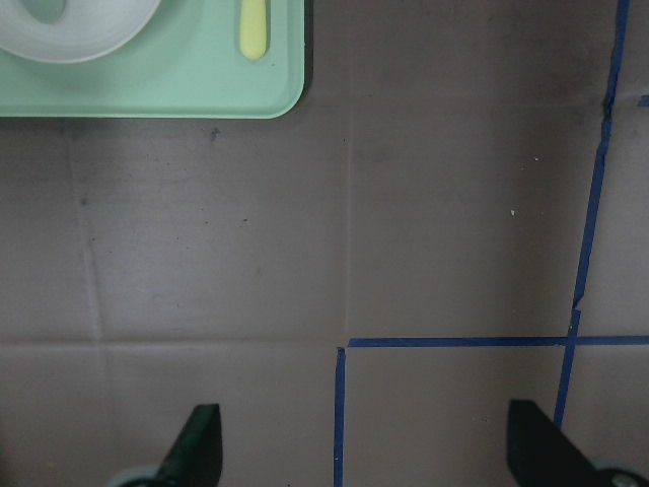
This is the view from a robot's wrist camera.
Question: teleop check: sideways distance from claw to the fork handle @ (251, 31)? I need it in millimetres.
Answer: Left: 76 millimetres.

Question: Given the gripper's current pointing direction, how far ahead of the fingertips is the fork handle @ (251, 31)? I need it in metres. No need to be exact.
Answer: Roughly 0.25 metres.

